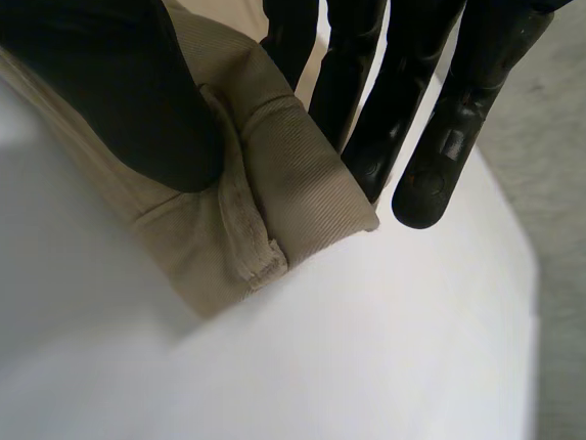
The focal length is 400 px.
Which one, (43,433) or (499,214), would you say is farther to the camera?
(499,214)

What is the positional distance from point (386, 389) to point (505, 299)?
0.297 metres

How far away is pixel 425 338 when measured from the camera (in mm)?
330

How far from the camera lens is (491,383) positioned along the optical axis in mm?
404

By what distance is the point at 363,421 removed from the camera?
25.0 cm

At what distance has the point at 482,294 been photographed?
444 millimetres

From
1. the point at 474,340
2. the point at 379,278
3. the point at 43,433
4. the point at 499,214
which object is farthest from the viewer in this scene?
the point at 499,214

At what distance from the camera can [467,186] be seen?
51.4 cm

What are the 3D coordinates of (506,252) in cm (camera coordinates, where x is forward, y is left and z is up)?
(54.2, -29.0, -4.4)

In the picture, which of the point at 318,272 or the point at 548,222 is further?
the point at 548,222

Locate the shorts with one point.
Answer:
(280,169)

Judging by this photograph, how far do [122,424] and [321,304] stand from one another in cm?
12.9

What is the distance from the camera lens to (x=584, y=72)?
516mm

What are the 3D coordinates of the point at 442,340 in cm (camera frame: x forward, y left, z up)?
(34.9, -13.0, -10.5)

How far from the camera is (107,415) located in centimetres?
14.6

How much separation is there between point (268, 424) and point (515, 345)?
40.2cm

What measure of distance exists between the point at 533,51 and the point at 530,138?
11.9 centimetres

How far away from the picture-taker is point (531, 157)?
1.922ft
